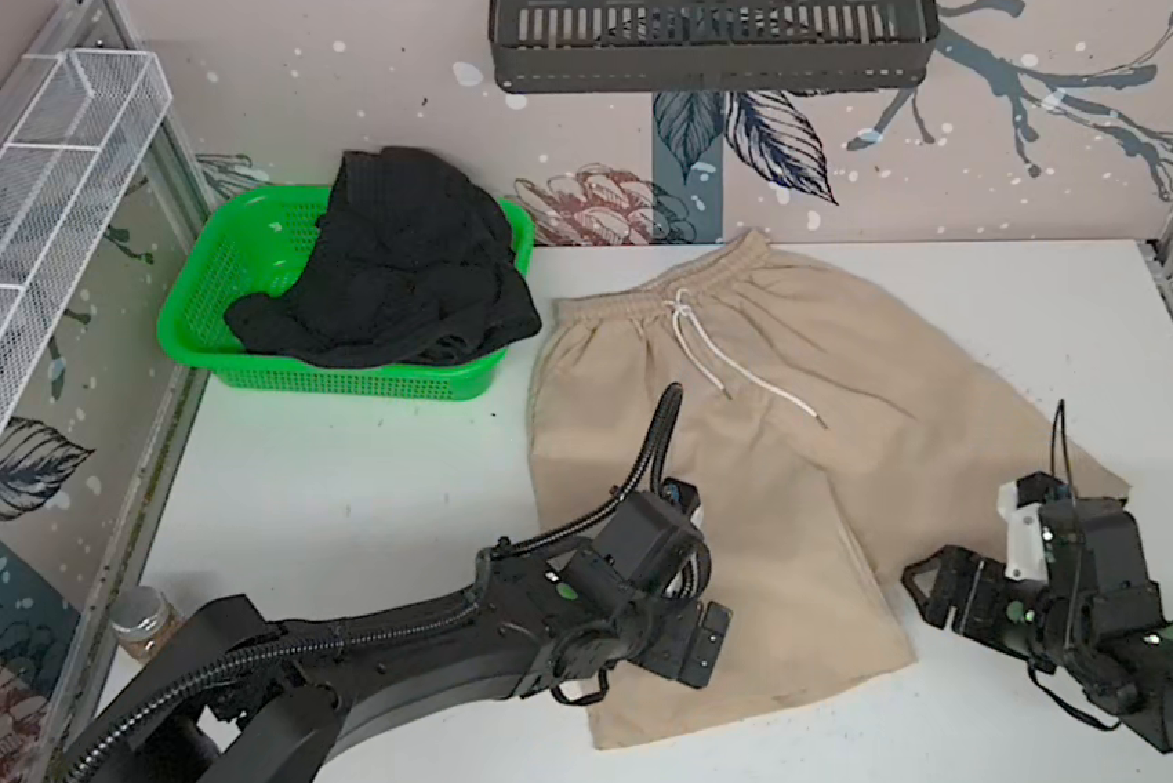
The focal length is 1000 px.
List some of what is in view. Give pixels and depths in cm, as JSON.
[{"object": "black shorts", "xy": [411, 263], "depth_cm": 114.2}]
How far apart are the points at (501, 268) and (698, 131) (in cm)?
27.7
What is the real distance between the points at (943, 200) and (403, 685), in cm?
92.8
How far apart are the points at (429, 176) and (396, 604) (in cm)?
64.0
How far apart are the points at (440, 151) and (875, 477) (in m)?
0.60
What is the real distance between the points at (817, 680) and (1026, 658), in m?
0.20
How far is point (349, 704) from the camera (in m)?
0.47
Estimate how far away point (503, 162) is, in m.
1.18
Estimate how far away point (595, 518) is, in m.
0.70
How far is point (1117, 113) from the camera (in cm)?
113.2
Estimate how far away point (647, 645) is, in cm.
76.6
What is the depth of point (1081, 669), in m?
0.67
